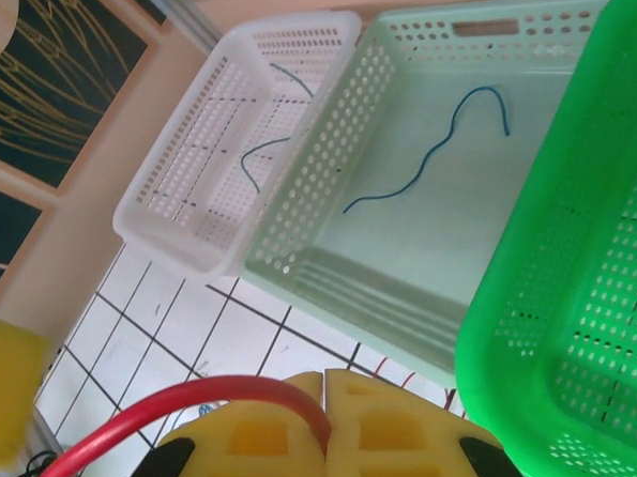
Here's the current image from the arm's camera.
Q: Which has more distance from the camera: the point at (105, 243) or the point at (452, 313)?
(A) the point at (105, 243)
(B) the point at (452, 313)
A: (A) the point at (105, 243)
Q: In terms of distance from the camera, by what margin does the point at (262, 107) exceed the point at (550, 273)?
(A) 104.0 cm
(B) 61.0 cm
(C) 20.9 cm
(D) 35.7 cm
A: (D) 35.7 cm
Q: Tell me the distance from the viewpoint to the point at (274, 8).
(A) 67.6 cm
(B) 97.9 cm
(C) 32.2 cm
(D) 46.7 cm
A: (A) 67.6 cm
Q: Find the depth of the point at (227, 25).
(A) 52.8 cm
(B) 78.6 cm
(C) 23.8 cm
(D) 35.5 cm
A: (B) 78.6 cm
Q: Estimate depth: the point at (64, 233).
(A) 73.6 cm
(B) 156.2 cm
A: (A) 73.6 cm
Q: How far apart are the point at (550, 273) and the point at (274, 8) in real space, point to point?
(A) 31.0 cm
(B) 59.2 cm
A: (B) 59.2 cm
